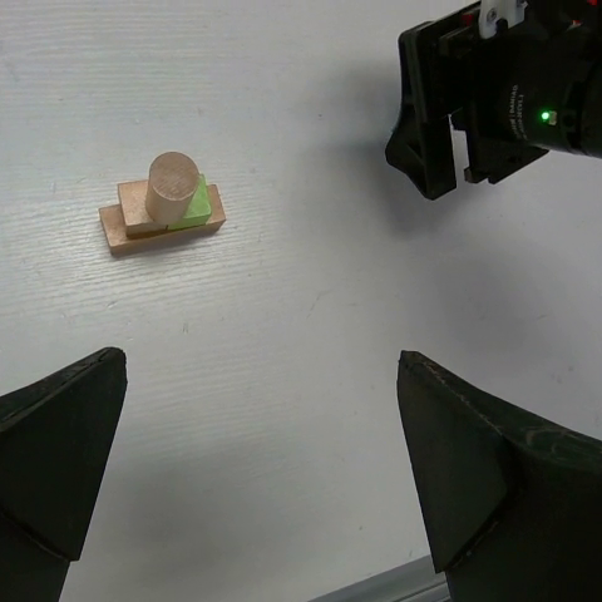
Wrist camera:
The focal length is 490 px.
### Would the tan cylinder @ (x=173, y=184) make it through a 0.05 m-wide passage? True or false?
true

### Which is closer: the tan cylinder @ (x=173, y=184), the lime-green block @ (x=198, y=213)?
the tan cylinder

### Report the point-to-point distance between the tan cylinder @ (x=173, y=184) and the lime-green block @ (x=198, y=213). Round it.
0.05 m

